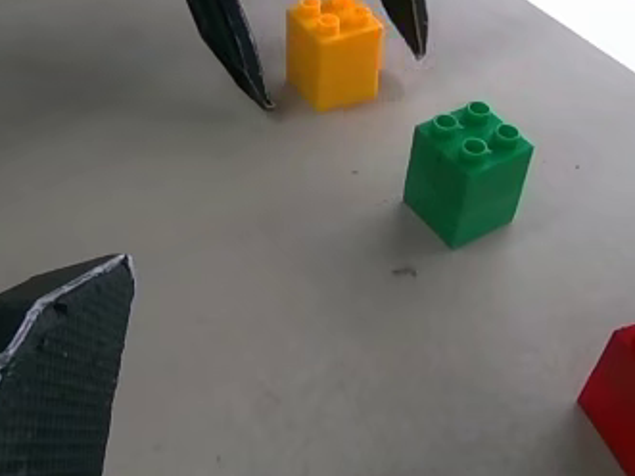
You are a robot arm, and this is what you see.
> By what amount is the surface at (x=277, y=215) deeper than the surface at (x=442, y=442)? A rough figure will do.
6 cm.
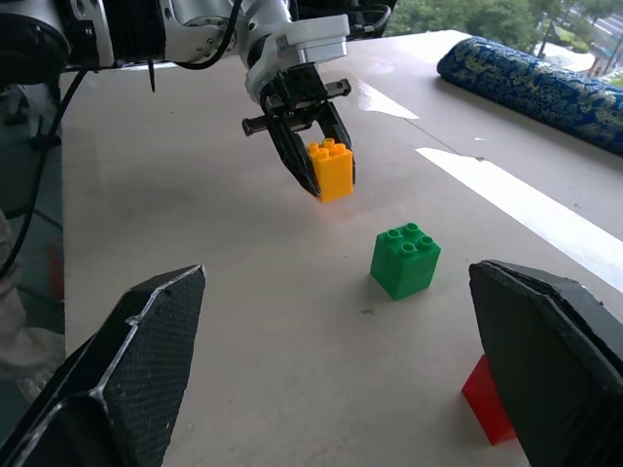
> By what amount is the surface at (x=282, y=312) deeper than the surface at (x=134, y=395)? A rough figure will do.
19 cm.
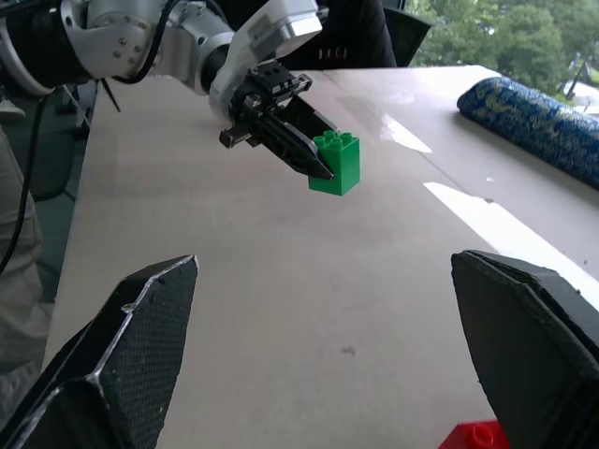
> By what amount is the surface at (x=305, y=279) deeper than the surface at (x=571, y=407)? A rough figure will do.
23 cm.
